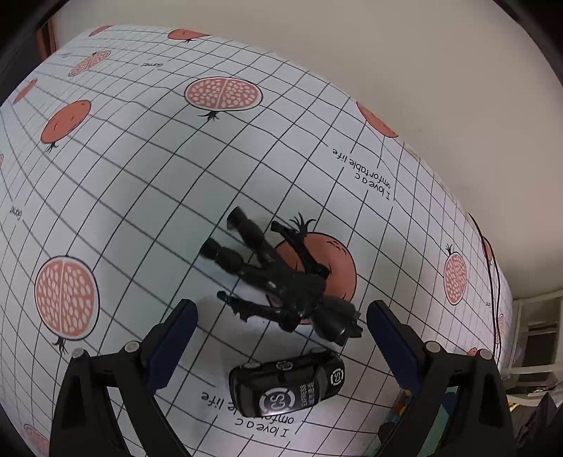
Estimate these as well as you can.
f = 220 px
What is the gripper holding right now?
Nothing
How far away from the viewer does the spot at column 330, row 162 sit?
roughly 0.175 metres
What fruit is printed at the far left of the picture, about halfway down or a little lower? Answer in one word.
Pomegranate
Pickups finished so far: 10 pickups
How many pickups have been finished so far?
10 pickups
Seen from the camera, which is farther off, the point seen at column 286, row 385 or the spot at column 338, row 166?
the spot at column 338, row 166
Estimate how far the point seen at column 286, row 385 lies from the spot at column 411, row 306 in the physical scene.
roughly 0.137 metres
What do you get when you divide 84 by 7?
Dividing 84 by 7 gives 12.
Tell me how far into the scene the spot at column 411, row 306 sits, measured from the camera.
roughly 0.165 metres
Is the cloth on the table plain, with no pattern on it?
No, it is patterned
